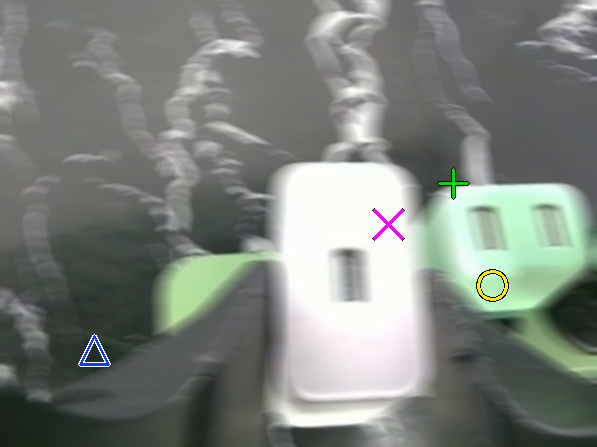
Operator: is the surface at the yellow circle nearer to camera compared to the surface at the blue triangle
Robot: Yes
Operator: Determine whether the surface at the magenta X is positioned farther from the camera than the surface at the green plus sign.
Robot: No
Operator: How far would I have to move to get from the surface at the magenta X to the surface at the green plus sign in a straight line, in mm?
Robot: Measured point to point, the surface at the magenta X and the surface at the green plus sign are 117 millimetres apart.
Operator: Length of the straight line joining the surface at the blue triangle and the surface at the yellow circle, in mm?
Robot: Measured point to point, the surface at the blue triangle and the surface at the yellow circle are 136 millimetres apart.
